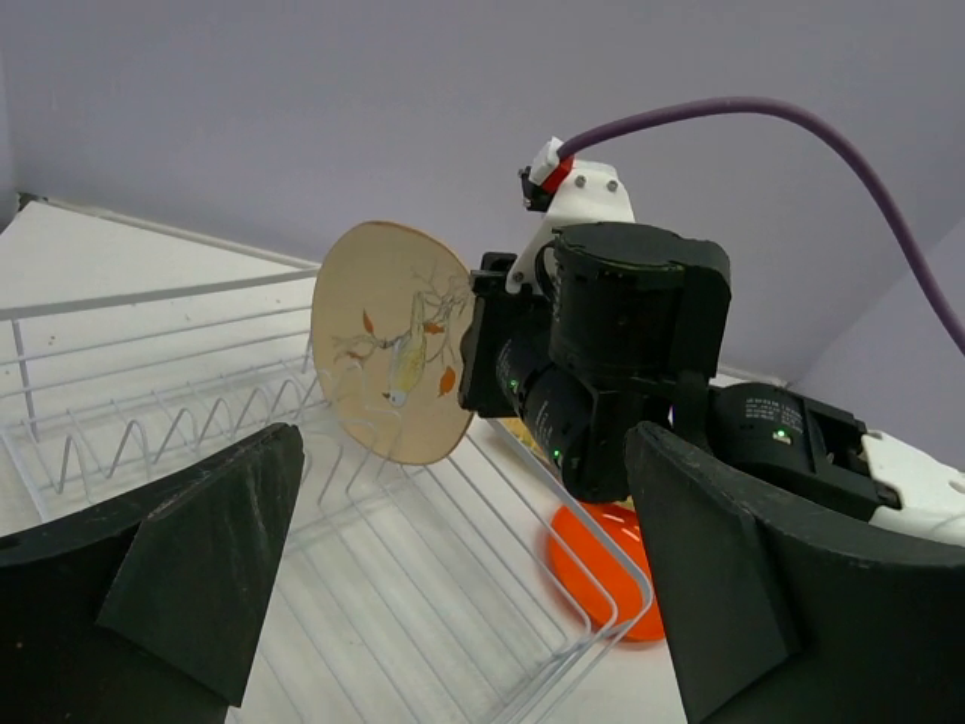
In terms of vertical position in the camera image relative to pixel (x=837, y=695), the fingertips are further up.
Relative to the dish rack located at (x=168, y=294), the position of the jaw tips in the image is lower.
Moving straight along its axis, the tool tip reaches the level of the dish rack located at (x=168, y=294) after 25.1 centimetres.
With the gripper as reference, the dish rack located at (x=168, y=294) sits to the left.
